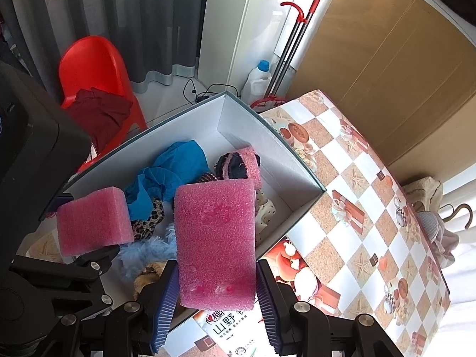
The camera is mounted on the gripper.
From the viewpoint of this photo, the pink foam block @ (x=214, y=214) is 112 mm away.
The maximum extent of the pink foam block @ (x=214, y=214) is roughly 69 mm.
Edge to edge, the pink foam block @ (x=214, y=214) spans 41 mm.
